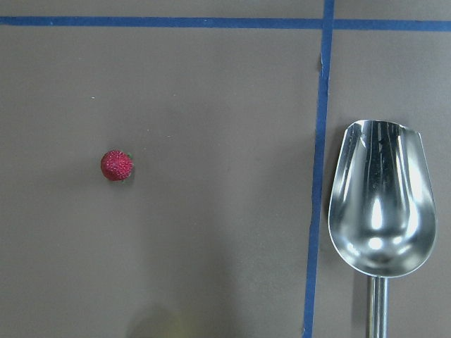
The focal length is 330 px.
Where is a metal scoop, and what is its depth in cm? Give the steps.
Position in the image: (380, 204)
Edges: (328, 228), (436, 228)
Apparent size = 436 - 328 = 108 px
Real size: about 10.2 cm
Depth = focal length * real size / apparent size = 330 * 10.2 / 108 = 31.2 cm
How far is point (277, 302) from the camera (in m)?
0.35
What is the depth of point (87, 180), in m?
0.35
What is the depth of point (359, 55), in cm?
32.5
